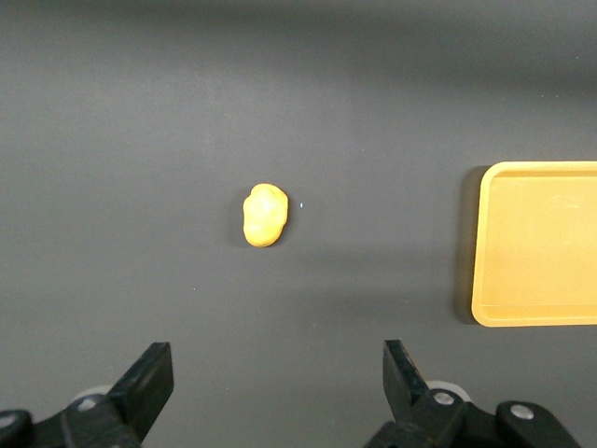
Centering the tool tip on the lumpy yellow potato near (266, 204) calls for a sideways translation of 40 mm to the left.
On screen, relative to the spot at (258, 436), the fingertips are higher.
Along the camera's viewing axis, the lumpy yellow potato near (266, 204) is 509 mm out.
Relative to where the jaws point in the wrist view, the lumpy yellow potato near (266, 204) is 64 mm up.
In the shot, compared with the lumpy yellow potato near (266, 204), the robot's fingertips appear lower.
